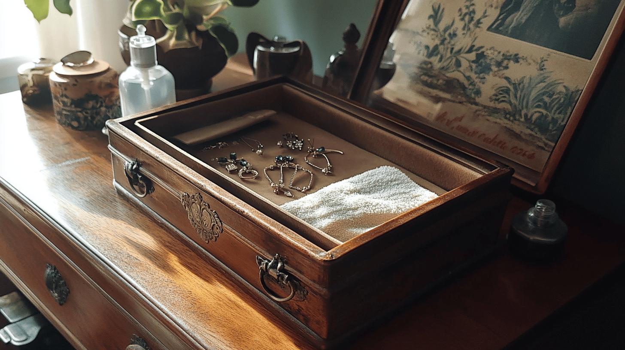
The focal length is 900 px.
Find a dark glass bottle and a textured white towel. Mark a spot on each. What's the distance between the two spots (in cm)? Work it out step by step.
Dark glass bottle: pixel (537, 233), depth ~ 86.4 cm
Textured white towel: pixel (360, 202), depth ~ 85.8 cm
Gap across the image ~ 17.3 cm
Depth gap = 86.4 - 85.8 = 0.6 cm
Distance = sqrt(gap across the image**2 + depth gap**2) = sqrt(17.3**2 + 0.6**2) = 17.3 cm
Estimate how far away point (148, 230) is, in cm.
89.9
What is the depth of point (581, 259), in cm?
88.4
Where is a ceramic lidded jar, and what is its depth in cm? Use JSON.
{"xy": [84, 92], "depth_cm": 106.2}
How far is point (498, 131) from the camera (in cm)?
94.6
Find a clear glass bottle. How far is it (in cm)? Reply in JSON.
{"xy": [144, 77], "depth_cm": 100.2}
